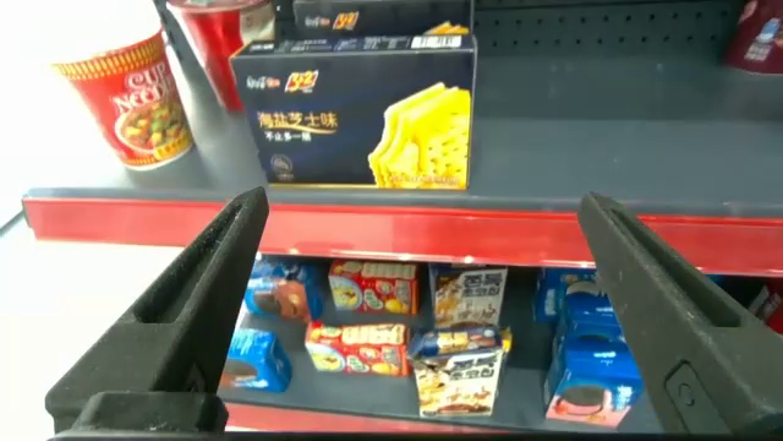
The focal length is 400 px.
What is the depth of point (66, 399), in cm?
6.1
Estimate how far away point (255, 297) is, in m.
0.69
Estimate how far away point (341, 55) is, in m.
0.26
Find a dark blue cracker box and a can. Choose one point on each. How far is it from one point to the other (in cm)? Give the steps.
Dark blue cracker box: pixel (442, 20), depth: about 34.5 cm
Can: pixel (124, 83), depth: about 31.1 cm
Gap in the image plane: about 26.5 cm
Depth gap = 34.5 - 31.1 = 3.4 cm
Straight-line distance = sqrt(gap in the image plane^2 + depth gap^2) = sqrt(26.5^2 + 3.4^2) = 26.7 cm
